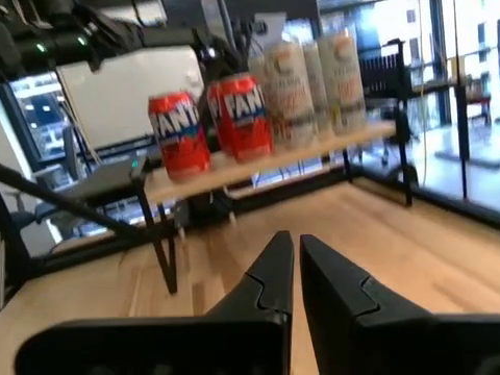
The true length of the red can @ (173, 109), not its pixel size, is 11.5 cm.
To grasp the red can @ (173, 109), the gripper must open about 6.2 cm.
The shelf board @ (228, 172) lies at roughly 48.0 cm from the camera.
